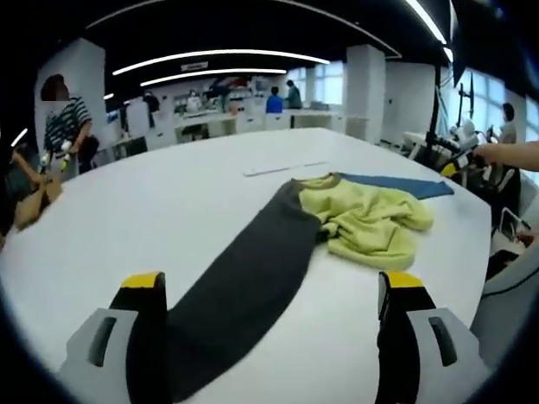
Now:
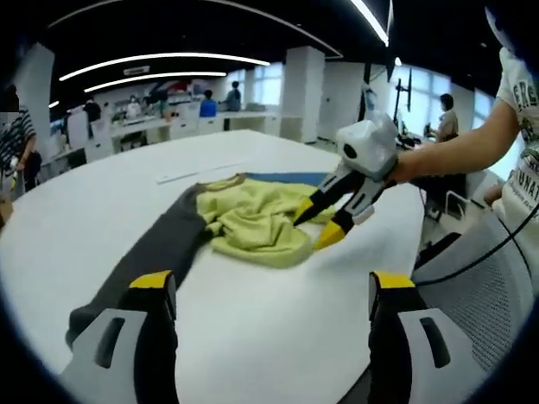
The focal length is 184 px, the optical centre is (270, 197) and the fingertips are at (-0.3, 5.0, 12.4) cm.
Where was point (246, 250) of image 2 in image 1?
[363, 254]
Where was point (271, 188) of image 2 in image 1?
[372, 191]
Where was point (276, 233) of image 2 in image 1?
[389, 238]
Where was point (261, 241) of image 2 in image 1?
[378, 245]
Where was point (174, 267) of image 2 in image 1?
[292, 266]
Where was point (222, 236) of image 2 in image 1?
[337, 237]
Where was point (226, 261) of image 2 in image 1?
[342, 263]
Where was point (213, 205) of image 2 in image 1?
[327, 204]
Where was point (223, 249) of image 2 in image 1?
[339, 250]
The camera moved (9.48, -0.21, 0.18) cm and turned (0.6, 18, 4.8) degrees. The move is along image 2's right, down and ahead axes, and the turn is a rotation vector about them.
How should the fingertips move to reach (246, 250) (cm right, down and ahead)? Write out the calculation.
Same point in image 1: (363, 254)
Lens distortion: too large to triangulate
Depth by eye: about 25.2 cm
Right of the camera: about -3.4 cm
Down from the camera: about 7.6 cm
Offset = (right, down, depth) - fingertips = (-3.4, 7.6, 25.2) - (-0.3, 5.0, 12.4) = (-3.1, 2.6, 12.8) cm
Between the fingers? no
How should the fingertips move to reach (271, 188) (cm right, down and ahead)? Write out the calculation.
Same point in image 1: (372, 191)
Lens distortion: too large to triangulate
Depth by eye: about 38.0 cm
Right of the camera = (x - centre x) * depth / focal length = (271 - 270) * 38.0 / 184 = 0.2 cm
Down from the camera = (y - centre y) * depth / focal length = (188 - 197) * 38.0 / 184 = -1.9 cm
Offset = (right, down, depth) - fingertips = (0.2, -1.9, 38.0) - (-0.3, 5.0, 12.4) = (0.5, -6.9, 25.6) cm
Between the fingers? no
